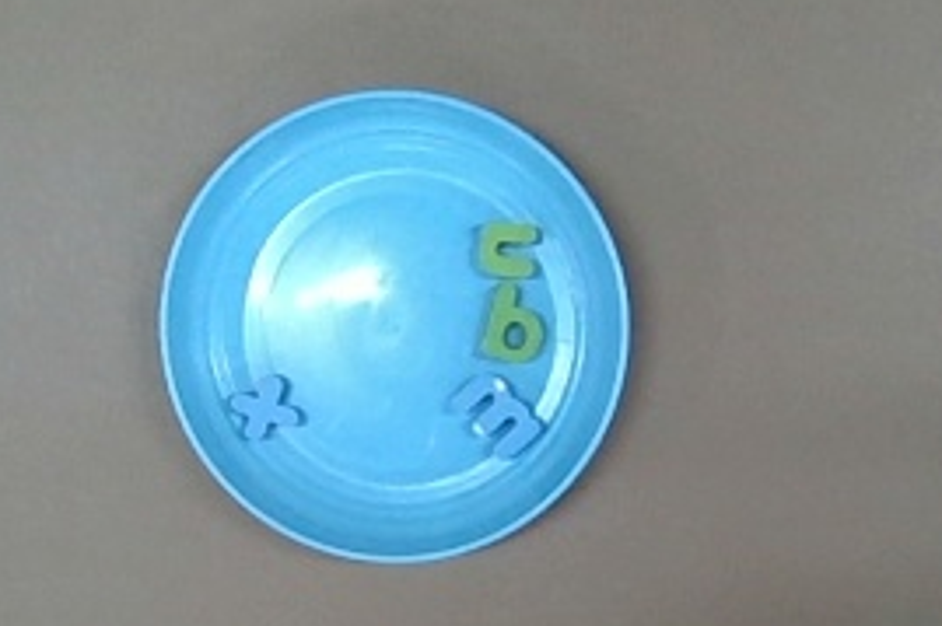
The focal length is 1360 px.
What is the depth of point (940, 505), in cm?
60.5
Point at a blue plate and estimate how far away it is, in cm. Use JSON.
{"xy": [369, 243], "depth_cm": 58.9}
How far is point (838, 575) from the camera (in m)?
0.610
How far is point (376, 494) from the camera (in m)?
0.601
